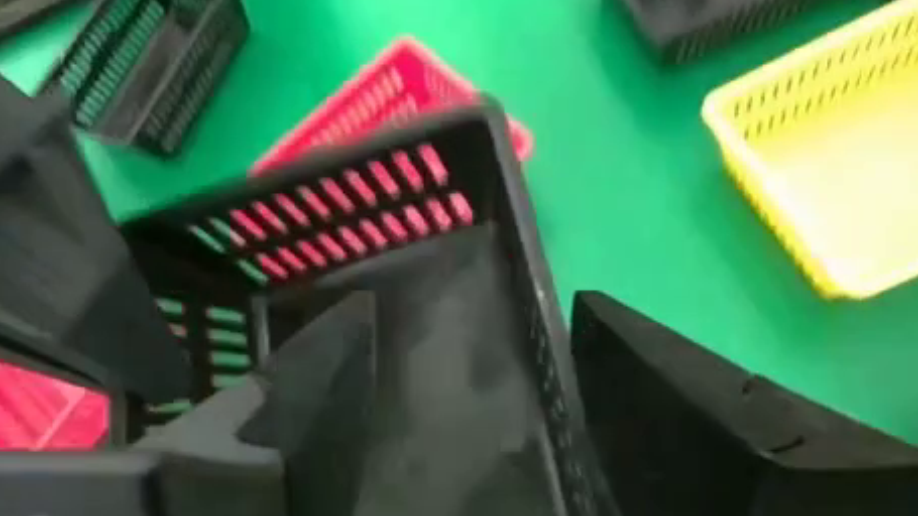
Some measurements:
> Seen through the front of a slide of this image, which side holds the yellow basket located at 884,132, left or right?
Right
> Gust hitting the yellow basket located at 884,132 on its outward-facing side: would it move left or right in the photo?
Left
